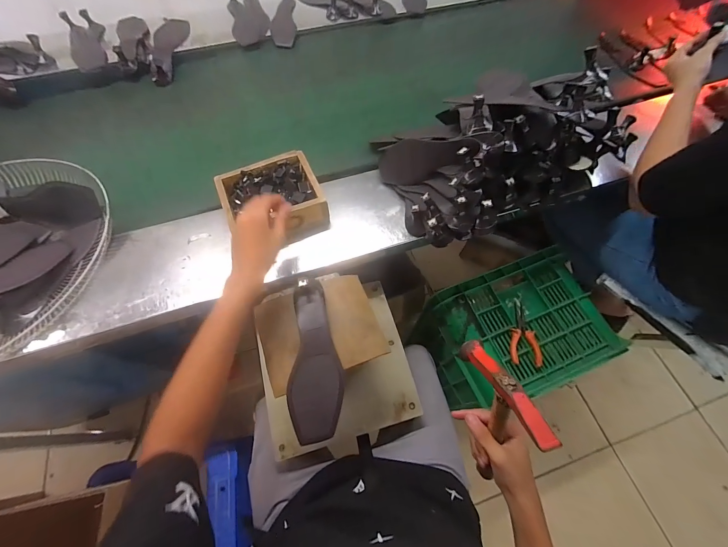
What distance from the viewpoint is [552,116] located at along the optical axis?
0.535 meters

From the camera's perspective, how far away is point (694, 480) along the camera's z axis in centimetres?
111.7

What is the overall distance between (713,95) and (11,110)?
1.738 meters

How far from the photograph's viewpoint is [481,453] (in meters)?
0.432

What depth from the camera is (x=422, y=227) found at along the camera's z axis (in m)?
0.601

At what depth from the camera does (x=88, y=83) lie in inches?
32.45

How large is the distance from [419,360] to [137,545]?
24.25 inches

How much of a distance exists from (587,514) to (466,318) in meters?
0.965

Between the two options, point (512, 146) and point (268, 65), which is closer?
point (512, 146)

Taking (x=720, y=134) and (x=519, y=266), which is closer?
(x=720, y=134)

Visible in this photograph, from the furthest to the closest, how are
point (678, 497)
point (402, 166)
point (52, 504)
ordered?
point (678, 497)
point (52, 504)
point (402, 166)

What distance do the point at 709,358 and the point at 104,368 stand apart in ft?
5.335

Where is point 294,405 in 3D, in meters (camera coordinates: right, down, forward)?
(-0.102, 0.194, 0.454)

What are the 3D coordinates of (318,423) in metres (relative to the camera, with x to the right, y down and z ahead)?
(-0.067, 0.218, 0.451)

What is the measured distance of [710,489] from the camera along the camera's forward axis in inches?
43.54

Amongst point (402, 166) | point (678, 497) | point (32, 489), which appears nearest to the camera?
point (402, 166)

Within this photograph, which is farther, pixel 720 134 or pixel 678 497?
pixel 678 497

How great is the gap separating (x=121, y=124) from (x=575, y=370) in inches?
49.91

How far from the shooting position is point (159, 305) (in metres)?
0.547

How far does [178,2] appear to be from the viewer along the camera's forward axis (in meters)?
1.464

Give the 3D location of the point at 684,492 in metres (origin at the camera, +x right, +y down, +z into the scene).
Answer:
(1.138, 0.775, 1.098)

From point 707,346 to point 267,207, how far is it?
37.88 inches

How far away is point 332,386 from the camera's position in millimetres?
465
